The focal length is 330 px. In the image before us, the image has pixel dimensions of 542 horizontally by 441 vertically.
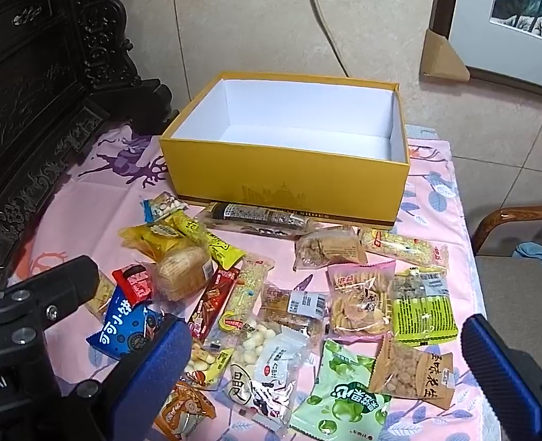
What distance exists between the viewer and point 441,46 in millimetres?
439

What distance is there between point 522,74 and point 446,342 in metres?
0.521

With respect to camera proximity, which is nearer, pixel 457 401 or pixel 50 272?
pixel 50 272

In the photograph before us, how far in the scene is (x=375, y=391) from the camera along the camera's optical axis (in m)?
0.275

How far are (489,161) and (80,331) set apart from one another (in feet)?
2.861

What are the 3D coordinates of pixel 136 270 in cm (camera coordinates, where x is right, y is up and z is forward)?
(-16.9, -6.0, 37.7)

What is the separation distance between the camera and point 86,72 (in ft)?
1.834

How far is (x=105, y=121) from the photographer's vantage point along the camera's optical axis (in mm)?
619

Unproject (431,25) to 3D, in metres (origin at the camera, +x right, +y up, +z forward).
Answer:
(0.264, 0.347, 0.444)

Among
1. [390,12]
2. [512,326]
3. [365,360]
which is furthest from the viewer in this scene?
[512,326]

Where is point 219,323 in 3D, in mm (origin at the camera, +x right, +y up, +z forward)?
(-60, -113, 350)

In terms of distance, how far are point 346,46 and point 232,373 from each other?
557 mm

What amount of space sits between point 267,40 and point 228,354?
534 mm

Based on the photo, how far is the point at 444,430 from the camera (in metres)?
0.250

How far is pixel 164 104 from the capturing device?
1.989 feet

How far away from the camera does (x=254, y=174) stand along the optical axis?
41.7cm

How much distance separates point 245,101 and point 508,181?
664mm

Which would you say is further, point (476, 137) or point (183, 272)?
point (476, 137)

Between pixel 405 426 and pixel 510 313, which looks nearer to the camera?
pixel 405 426

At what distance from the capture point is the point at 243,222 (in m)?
0.432

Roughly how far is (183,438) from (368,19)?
67.1 cm

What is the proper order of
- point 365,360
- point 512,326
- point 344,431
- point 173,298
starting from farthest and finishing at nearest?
point 512,326
point 173,298
point 365,360
point 344,431

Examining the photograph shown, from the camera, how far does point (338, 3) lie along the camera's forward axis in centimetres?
47.3
